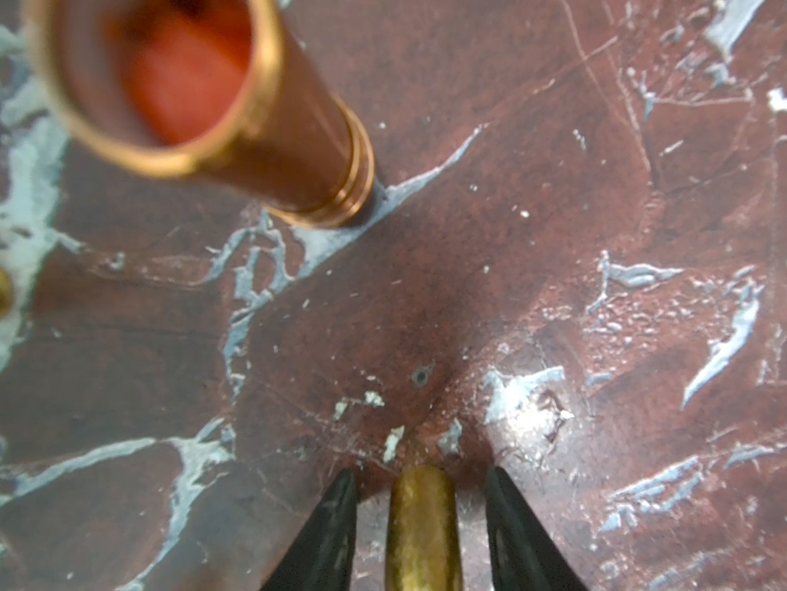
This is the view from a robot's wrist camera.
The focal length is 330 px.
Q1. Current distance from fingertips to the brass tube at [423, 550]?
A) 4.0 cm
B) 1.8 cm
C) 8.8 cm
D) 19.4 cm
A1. B

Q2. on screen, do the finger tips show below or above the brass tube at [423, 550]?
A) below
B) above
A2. B

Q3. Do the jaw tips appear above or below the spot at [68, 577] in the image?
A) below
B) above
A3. B

